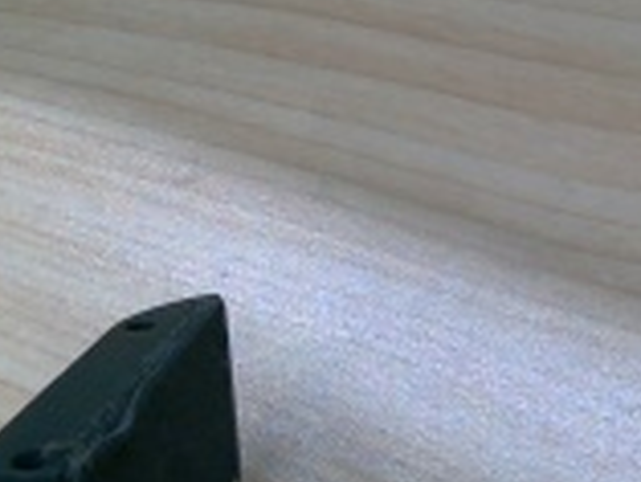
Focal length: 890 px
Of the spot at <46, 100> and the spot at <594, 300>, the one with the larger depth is the spot at <46, 100>.
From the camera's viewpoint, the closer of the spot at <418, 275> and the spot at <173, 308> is the spot at <173, 308>.
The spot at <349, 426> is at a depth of 10.6cm.
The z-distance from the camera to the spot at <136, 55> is 14.5cm.
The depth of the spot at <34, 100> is 14.3cm.
